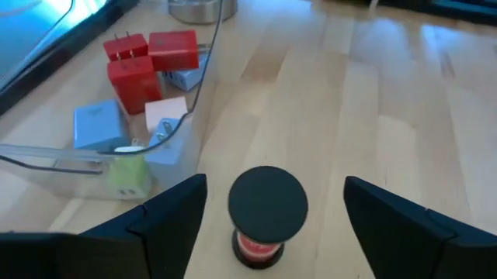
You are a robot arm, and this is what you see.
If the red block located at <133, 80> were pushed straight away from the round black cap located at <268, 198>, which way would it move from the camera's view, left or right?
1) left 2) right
1) left
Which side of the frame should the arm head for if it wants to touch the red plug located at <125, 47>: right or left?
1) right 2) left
2) left
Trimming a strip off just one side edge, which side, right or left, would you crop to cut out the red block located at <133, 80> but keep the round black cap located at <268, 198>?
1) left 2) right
1) left
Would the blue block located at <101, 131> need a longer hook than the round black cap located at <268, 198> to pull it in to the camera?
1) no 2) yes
2) yes
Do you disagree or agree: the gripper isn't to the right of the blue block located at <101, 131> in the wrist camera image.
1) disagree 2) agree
1) disagree
